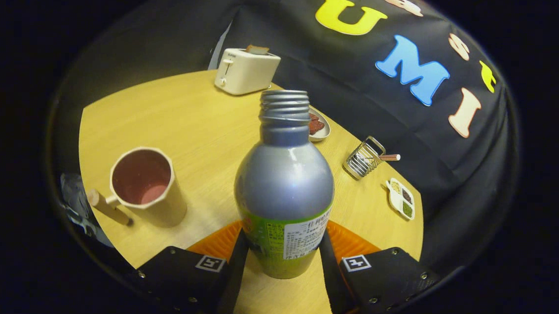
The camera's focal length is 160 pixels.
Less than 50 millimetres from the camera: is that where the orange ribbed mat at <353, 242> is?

No.

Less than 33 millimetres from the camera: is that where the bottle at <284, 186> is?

No.

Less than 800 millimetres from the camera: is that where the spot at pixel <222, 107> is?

Yes.

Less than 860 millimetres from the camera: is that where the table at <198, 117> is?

Yes.

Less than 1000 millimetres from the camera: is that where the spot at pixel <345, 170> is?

Yes.

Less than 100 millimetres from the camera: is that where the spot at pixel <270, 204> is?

Yes.

